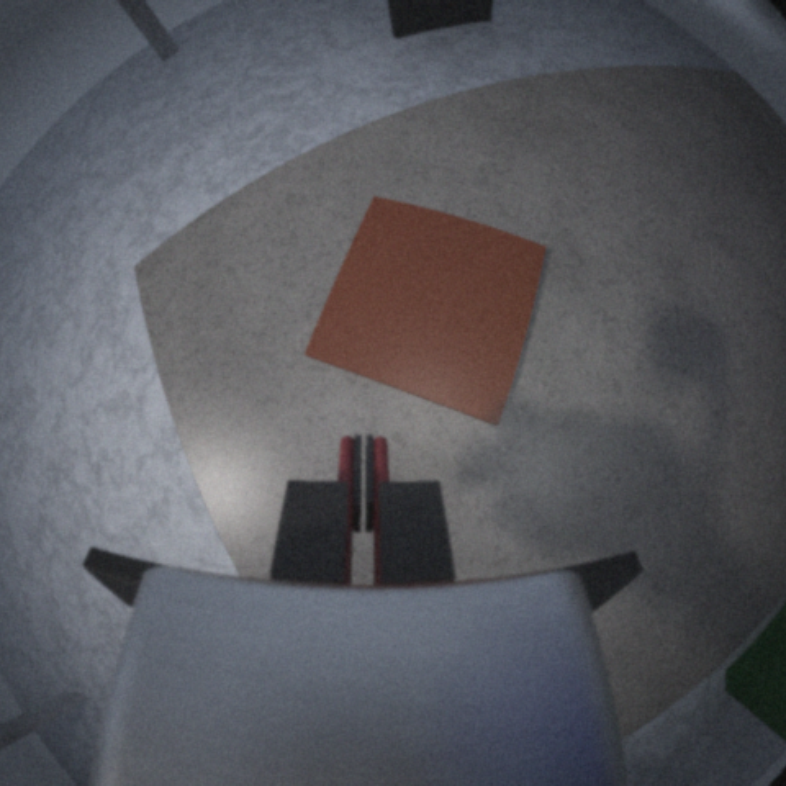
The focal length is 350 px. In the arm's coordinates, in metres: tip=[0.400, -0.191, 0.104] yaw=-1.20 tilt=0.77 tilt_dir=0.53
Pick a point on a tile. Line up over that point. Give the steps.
Tile: pixel (431, 307)
Spot straight below the gripper: (388, 446)
Offset right in the image ≈ 0.024 m
Offset up in the image ≈ 0.070 m
Image right, in the arm's axes = (cos(yaw), sin(yaw)) = (cos(-1.20), sin(-1.20)) = (0.362, -0.932)
Image up, in the arm's axes = (-sin(yaw), cos(yaw)) = (0.932, 0.362)
Move = offset right × image right + offset up × image up = 0.024 × (0.362, -0.932) + 0.070 × (0.932, 0.362) = (0.074, 0.003) m
New position = tip + move = (0.400, -0.191) + (0.074, 0.003) = (0.474, -0.188) m
Length of the move = √(0.074² + 0.003²) = 0.074 m
Already lined up (within 0.02 m)? 0.074 ≥ 0.02, so no
